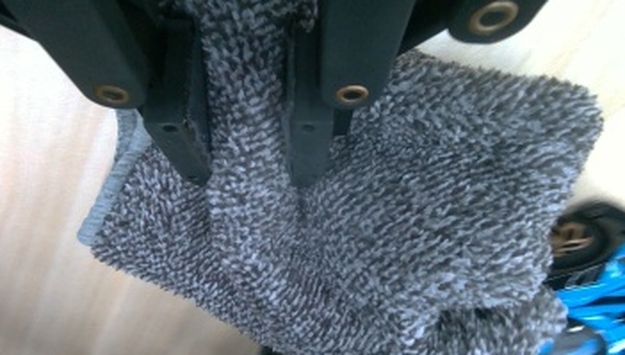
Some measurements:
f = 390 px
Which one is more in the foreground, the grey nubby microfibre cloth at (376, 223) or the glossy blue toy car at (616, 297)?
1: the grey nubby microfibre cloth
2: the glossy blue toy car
1
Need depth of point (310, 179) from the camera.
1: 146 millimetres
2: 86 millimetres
2
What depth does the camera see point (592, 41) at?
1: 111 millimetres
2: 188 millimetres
1
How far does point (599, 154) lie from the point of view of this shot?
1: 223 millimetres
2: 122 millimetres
2
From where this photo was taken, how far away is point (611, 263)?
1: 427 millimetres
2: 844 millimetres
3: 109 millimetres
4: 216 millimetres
3
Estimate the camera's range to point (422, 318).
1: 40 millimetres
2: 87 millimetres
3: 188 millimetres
2
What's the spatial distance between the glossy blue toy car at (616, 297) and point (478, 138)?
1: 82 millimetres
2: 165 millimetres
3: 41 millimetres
1
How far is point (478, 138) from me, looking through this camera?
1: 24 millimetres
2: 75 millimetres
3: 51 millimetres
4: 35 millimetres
2
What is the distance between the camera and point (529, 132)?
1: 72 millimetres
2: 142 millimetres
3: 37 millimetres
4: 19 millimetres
1
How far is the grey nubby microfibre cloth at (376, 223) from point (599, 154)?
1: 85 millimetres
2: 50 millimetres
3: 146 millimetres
1
